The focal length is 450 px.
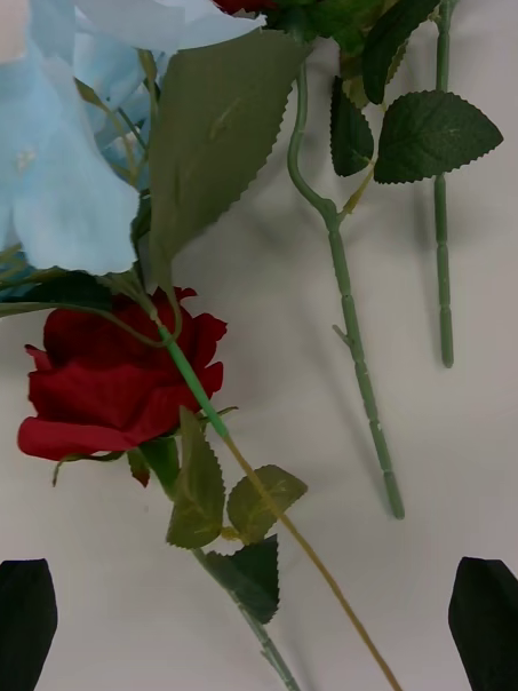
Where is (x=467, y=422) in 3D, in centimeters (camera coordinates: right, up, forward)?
(11.5, -4.3, 24.7)

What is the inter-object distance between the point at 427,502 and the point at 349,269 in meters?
0.138

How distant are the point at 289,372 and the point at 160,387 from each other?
0.085 m

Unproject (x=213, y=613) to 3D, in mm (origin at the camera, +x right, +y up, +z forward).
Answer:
(-26, -151, 248)

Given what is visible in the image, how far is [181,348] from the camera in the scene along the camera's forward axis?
0.182m

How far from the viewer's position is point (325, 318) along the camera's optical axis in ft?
0.768

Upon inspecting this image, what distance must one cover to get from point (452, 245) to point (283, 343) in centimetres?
10.3

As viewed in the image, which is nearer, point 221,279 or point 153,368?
point 153,368

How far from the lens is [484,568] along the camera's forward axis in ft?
0.303

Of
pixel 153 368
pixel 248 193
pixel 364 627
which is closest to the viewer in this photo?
pixel 153 368

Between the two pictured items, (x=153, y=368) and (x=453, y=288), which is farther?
(x=453, y=288)

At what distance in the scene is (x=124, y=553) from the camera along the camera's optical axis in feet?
0.787

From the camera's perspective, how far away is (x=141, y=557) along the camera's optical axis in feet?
0.790

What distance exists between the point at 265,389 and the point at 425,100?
0.146m

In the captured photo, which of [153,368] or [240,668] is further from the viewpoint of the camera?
[240,668]

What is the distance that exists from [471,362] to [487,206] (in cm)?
8.2

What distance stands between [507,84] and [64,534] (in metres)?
0.328

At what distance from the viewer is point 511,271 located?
0.239 metres

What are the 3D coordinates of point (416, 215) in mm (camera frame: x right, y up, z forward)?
(81, 67, 232)

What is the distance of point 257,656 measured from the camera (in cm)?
25.4

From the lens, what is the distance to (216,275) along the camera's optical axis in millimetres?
227

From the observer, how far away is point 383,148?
179mm

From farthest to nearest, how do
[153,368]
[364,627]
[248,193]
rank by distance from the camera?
[364,627] → [248,193] → [153,368]
